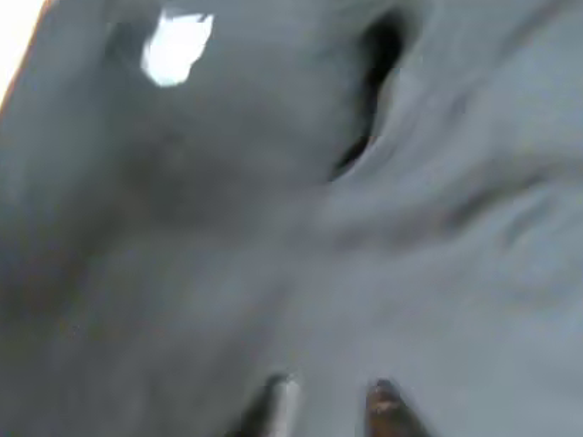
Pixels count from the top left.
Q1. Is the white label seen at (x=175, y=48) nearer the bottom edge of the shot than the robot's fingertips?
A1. No

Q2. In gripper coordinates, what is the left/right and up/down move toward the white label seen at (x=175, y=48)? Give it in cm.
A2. Left: 6 centimetres, up: 6 centimetres

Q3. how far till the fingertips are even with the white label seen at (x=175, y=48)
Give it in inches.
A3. 5 inches

